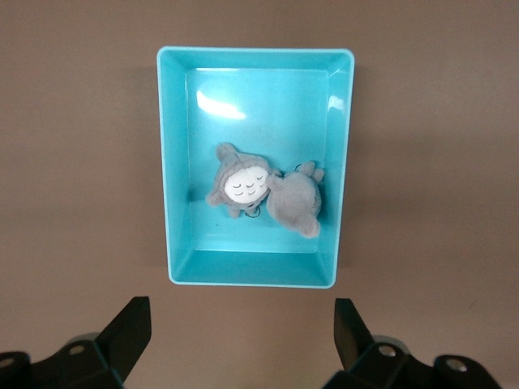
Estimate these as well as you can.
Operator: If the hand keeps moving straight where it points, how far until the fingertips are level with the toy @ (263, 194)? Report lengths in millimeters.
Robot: Approx. 313 millimeters
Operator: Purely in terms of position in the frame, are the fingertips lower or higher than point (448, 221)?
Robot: Lower
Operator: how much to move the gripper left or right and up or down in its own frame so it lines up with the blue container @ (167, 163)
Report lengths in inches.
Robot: Left: 5 inches, up: 3 inches
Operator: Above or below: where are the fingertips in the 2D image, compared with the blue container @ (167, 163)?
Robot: Below
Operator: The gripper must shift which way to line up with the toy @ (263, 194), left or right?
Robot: Right
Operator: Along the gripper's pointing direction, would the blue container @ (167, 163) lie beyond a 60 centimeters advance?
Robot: No
